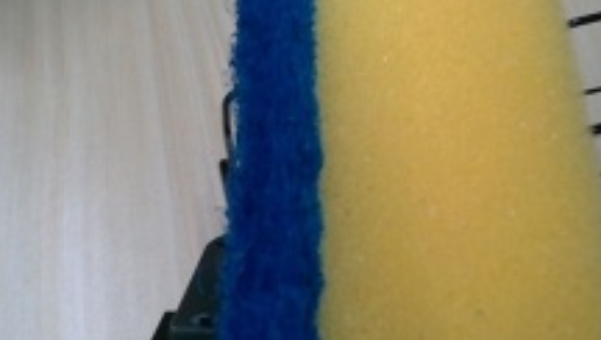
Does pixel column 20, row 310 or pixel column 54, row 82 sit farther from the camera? pixel column 54, row 82
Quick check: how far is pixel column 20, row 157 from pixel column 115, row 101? 5.0 centimeters
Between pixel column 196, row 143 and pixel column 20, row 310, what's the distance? 10.3 centimeters
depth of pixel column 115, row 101 29.3 centimeters
